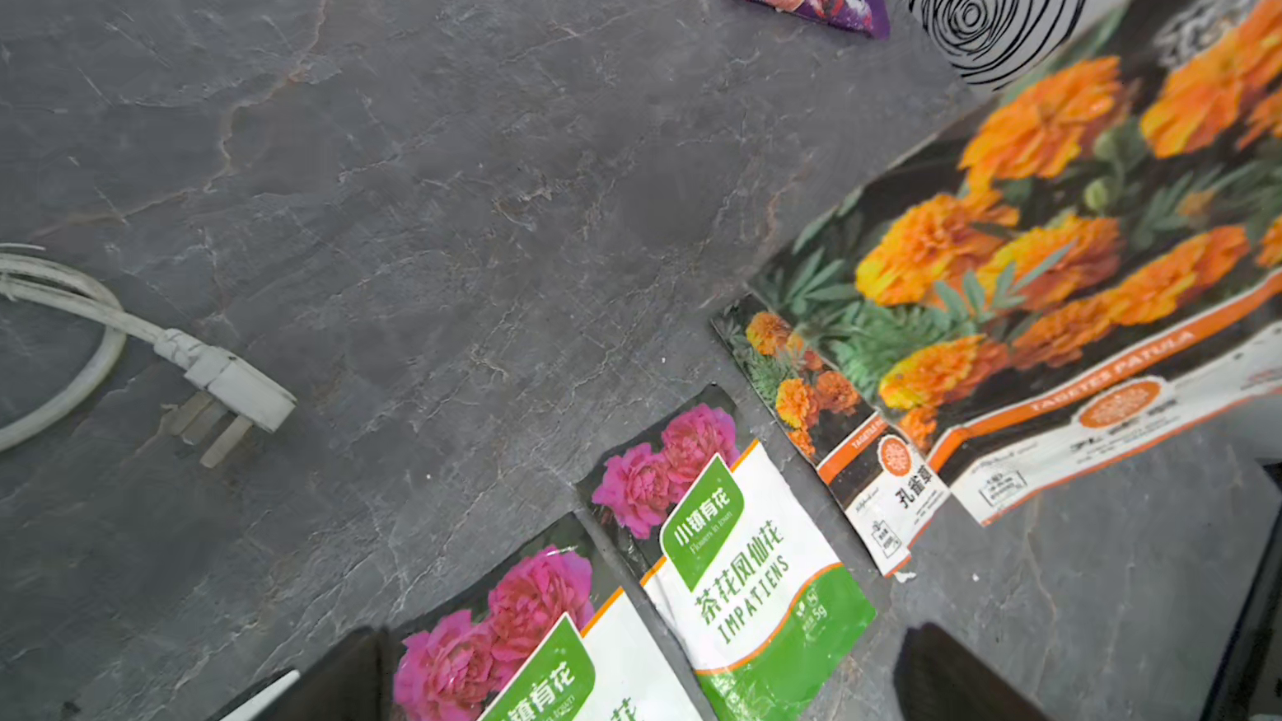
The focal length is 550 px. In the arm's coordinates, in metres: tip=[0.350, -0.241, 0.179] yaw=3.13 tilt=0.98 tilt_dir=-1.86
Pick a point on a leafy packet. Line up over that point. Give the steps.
Leafy packet: pixel (755, 594)
Where the gripper would land: (495, 631)
Error right in the picture ≈ 0.129 m
Error up in the picture ≈ 0.014 m
Picture right, in the arm's axes = (cos(yaw), sin(yaw)) = (cos(3.13), sin(3.13)) = (-1.000, 0.012)
Picture up, in the arm's axes = (-sin(yaw), cos(yaw)) = (-0.012, -1.000)
Move = error right · picture right + error up · picture up = 0.129 · (-1.000, 0.012) + 0.014 · (-0.012, -1.000) = (-0.129, -0.012) m
Goal = tip + move = (0.350, -0.241) + (-0.129, -0.012) = (0.221, -0.253) m
Distance to move = √((-0.129)² + (-0.012)²) = 0.130 m
Lined up to begin with (within 0.02 m)? 0.130 ≥ 0.02, so no
